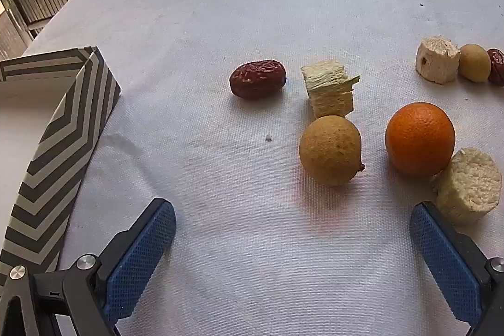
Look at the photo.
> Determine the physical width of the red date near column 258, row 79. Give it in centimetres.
1.9 centimetres.
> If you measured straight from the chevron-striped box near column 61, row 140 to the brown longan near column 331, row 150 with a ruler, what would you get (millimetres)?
122 millimetres.
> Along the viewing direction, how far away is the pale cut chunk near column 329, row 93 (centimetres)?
11.9 centimetres.
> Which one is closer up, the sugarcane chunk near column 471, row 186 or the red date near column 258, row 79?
The sugarcane chunk.
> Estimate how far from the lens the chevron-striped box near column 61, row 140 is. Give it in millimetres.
100 millimetres.
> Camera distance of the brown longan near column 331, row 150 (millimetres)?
105 millimetres.
